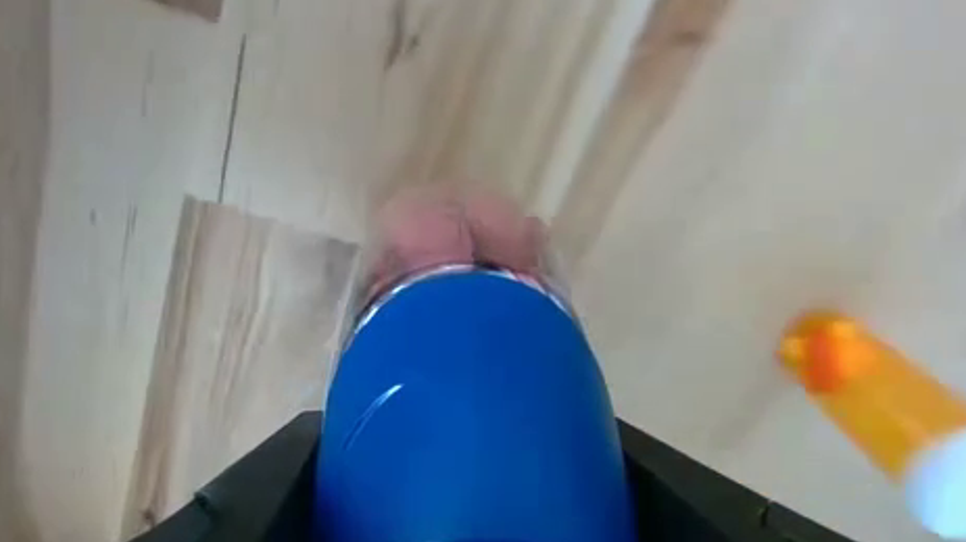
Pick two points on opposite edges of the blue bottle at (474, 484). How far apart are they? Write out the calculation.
Physical size ≈ 3.7 cm
Opposite edges: (316, 484), (626, 484)
Size in the image = 626 − 316 = 310 px
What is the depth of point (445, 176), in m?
0.160
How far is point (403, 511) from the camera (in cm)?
7.5
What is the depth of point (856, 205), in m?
0.170
